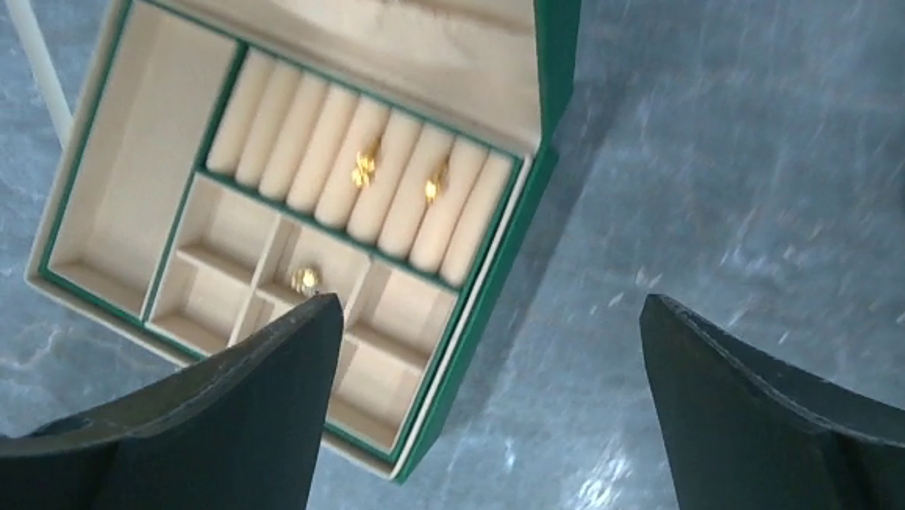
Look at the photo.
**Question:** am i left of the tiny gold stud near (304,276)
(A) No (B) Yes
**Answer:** A

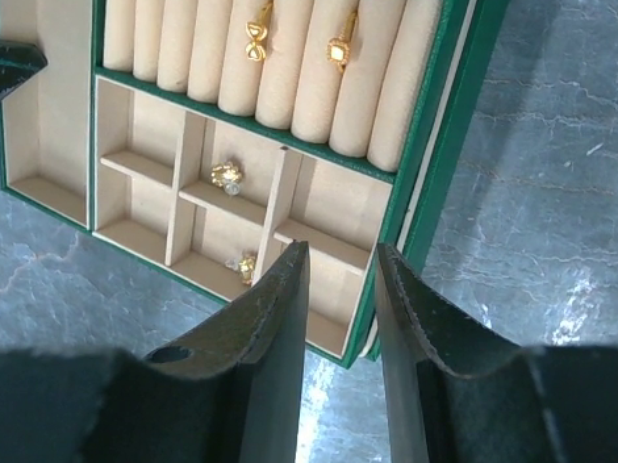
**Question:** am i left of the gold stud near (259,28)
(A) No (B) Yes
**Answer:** A

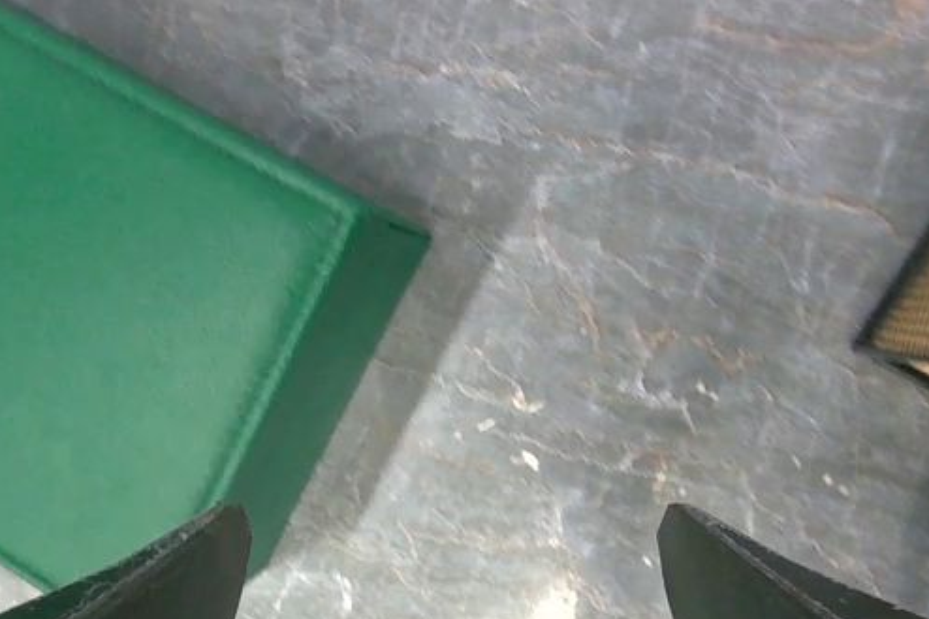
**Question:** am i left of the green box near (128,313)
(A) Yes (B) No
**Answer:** B

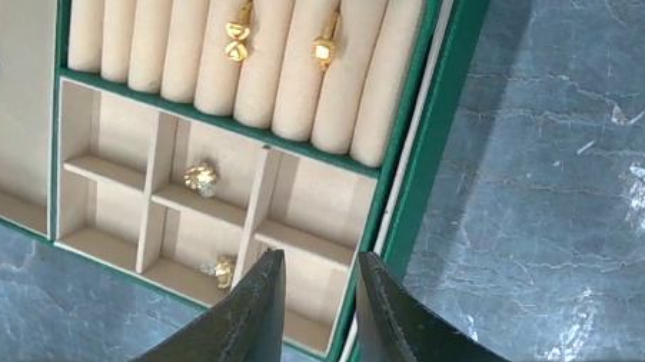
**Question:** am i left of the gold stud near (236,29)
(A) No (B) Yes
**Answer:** A

